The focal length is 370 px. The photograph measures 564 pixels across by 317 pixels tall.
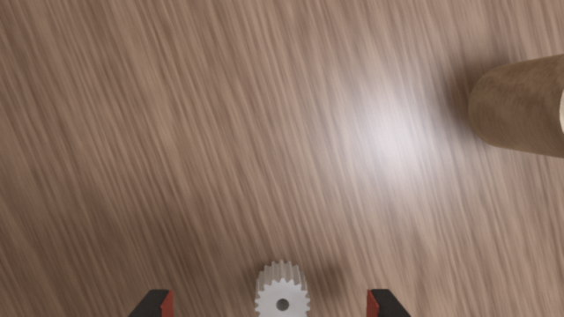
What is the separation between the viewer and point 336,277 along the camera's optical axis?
0.193m

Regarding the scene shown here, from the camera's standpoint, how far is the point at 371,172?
186 mm

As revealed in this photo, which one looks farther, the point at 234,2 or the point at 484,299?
the point at 484,299

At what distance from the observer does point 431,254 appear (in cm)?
19.3

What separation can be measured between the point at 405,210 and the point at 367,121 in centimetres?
5.0

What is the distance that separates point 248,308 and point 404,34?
0.159 meters

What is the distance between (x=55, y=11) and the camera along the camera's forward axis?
0.171 metres

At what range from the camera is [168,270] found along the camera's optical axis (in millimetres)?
189

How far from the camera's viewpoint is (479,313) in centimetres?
19.8

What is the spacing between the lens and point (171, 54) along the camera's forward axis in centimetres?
17.5

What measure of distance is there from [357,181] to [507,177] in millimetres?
77

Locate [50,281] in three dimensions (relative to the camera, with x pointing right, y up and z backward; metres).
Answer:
(-0.118, -0.063, -0.188)

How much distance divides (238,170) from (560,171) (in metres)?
0.165

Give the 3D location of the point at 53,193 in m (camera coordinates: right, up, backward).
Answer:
(-0.113, -0.017, -0.182)

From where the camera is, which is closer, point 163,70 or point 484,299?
point 163,70

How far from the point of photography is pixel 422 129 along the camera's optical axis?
0.603 ft
